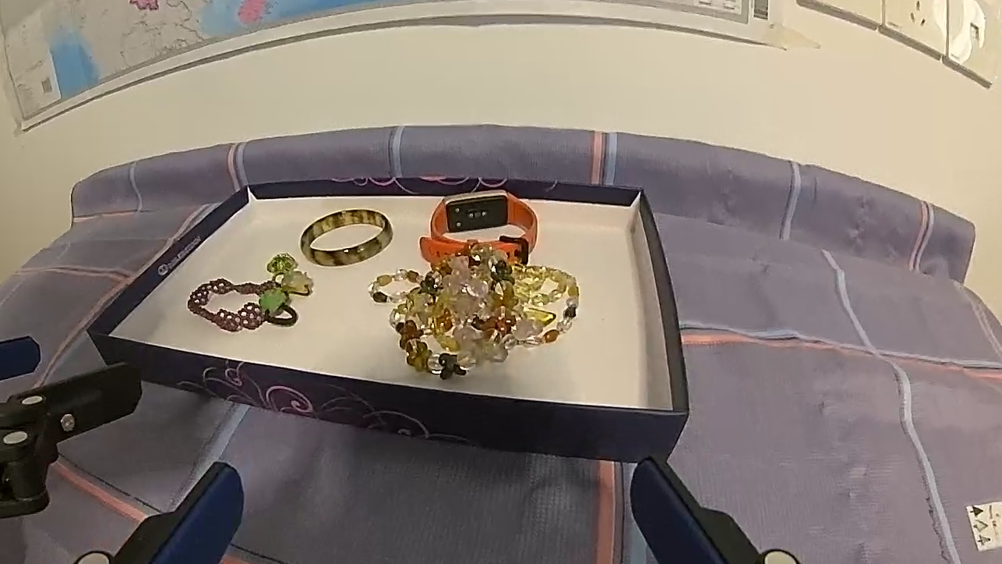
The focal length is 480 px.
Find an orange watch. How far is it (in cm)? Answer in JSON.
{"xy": [463, 213], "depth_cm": 29.9}
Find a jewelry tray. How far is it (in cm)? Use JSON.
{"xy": [602, 392], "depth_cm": 19.6}
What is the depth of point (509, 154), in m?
0.354
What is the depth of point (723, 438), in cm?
16.8
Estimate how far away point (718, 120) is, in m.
0.303
